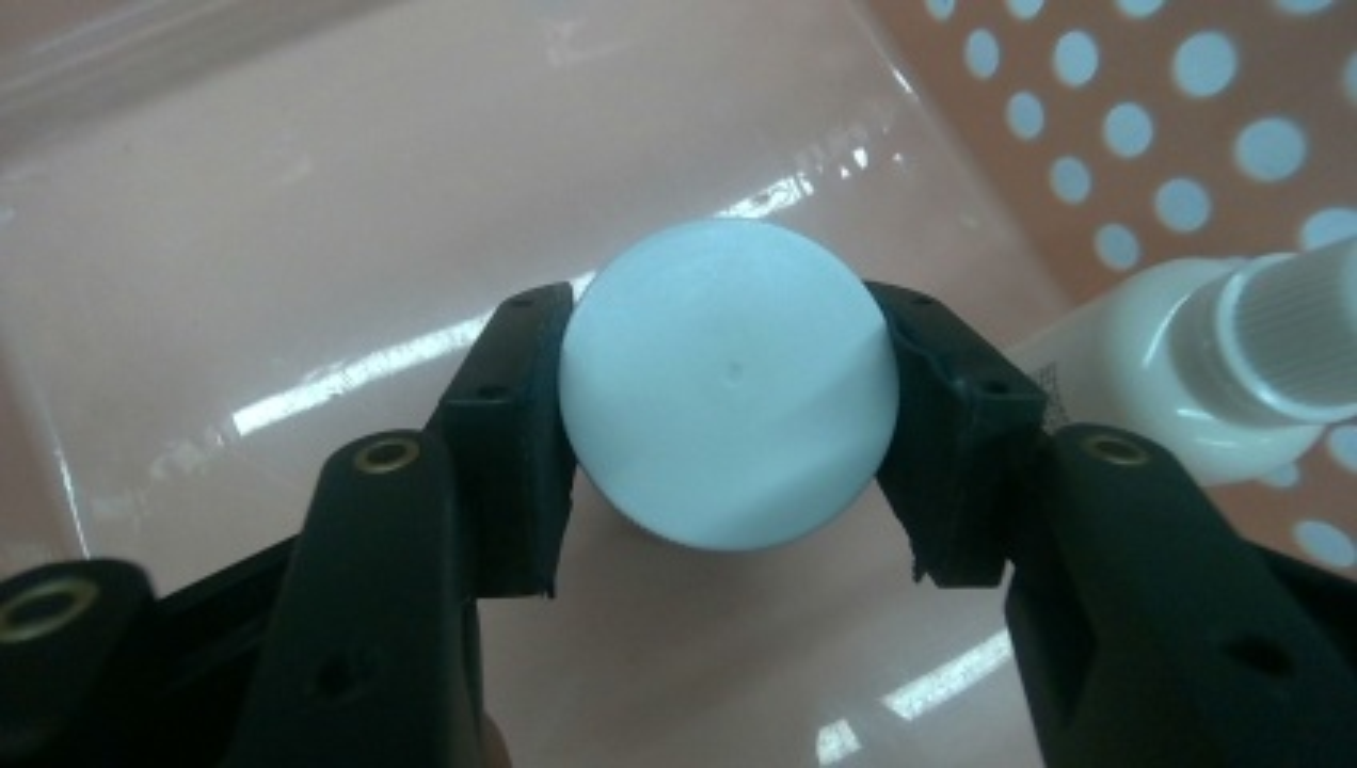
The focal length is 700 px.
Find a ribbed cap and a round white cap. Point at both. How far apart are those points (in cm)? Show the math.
Ribbed cap: at (1288, 296), depth ≈ 7.2 cm
Round white cap: at (728, 360), depth ≈ 7.6 cm
Offset across the image ≈ 5.9 cm
Depth offset = 7.6 − 7.2 = 0.4 cm
Distance = √(offset across the image² + depth offset²) = √(5.9² + 0.4²) = 5.9 cm
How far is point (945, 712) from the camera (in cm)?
12.8
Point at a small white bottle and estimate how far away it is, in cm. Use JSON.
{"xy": [1204, 360], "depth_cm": 8.1}
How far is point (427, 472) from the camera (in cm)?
7.2
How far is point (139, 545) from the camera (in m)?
0.129
